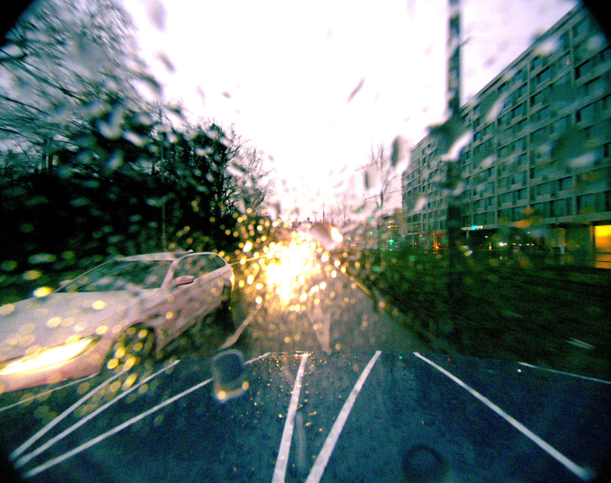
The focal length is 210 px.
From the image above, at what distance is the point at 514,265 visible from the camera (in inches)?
509

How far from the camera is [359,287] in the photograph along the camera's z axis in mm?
7503

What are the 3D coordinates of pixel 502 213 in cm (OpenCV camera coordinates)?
(3604, -555, 3955)

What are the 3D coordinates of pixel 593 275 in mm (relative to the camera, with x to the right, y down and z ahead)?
(12455, 1368, 9321)

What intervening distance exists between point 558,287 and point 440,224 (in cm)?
5751

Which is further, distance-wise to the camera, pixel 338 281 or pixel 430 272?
pixel 430 272

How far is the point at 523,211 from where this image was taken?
3504cm

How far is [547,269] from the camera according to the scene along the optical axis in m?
11.3

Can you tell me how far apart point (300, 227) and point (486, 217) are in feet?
129

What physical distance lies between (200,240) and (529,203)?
1857 inches

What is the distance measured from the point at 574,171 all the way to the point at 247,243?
145 ft

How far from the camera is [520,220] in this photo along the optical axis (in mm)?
35441

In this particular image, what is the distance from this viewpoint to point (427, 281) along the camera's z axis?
8.29m

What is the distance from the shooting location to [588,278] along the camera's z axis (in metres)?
8.60

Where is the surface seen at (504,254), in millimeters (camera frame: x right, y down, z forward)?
(28434, 1551, 30908)

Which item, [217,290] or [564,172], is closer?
[217,290]

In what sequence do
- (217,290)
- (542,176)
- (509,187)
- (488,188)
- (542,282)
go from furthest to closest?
(488,188)
(509,187)
(542,176)
(542,282)
(217,290)

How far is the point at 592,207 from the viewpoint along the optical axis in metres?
26.5

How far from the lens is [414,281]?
8.54 m

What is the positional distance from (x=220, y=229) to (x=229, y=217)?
1946 mm

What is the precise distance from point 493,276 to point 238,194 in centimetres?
2865

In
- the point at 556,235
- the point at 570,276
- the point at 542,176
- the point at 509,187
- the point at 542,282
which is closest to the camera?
the point at 542,282

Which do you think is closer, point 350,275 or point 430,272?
point 350,275
